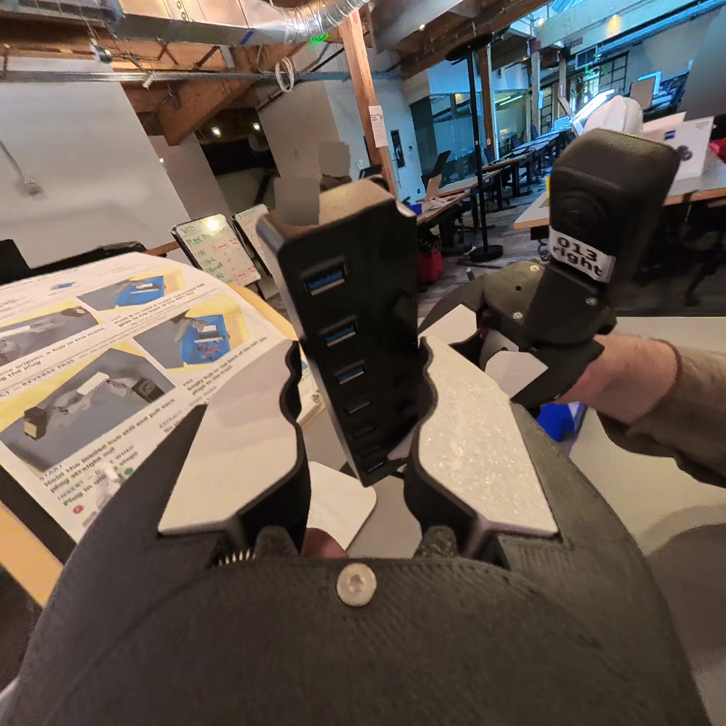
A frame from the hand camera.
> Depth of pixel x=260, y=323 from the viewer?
Around 42.0 centimeters.
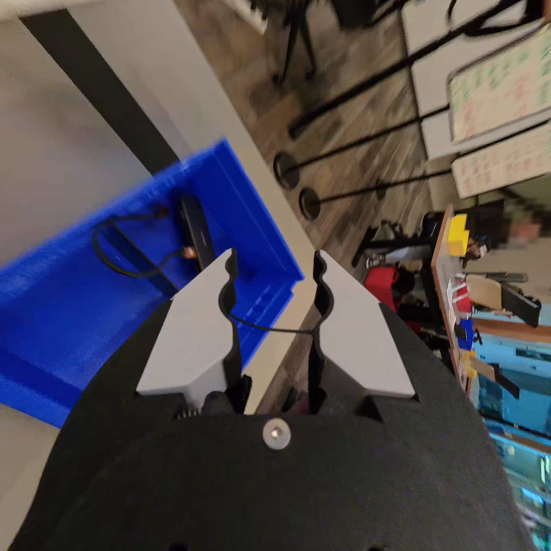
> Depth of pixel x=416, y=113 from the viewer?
Around 353.8 centimeters.
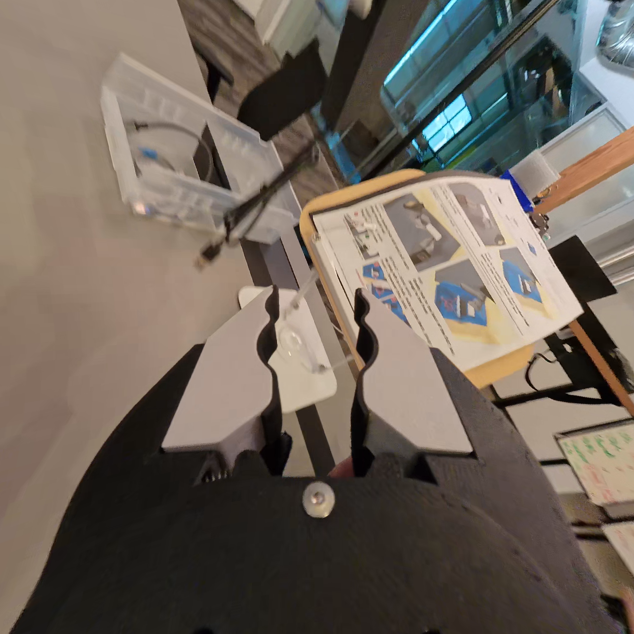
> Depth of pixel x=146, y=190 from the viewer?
Around 36.4 centimeters.
